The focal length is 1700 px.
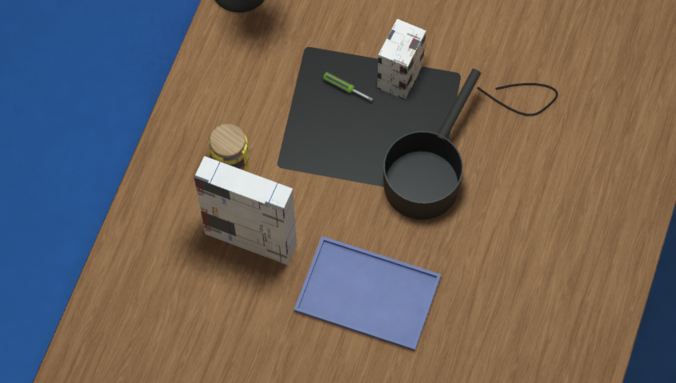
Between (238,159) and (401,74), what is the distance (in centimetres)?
40.1

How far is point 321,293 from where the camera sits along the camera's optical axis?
3.61 m

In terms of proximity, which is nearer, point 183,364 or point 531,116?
point 183,364

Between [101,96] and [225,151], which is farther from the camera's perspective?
[101,96]

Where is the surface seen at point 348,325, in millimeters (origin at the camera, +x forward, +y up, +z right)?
(3572, -281, 23)

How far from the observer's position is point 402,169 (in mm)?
3725

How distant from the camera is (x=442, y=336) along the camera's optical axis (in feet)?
11.72

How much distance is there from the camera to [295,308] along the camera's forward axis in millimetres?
3588

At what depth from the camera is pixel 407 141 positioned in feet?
12.10

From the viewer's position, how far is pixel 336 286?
3617 mm

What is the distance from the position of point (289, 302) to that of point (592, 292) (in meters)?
0.64

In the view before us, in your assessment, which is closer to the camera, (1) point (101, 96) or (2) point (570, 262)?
(2) point (570, 262)

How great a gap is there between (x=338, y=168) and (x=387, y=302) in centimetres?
32.8

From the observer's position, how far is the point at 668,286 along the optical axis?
14.967 feet

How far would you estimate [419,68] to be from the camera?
380.7cm

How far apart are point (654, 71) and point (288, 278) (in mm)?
957

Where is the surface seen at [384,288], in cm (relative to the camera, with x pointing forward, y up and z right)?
(361.5, -20.6, 9.9)

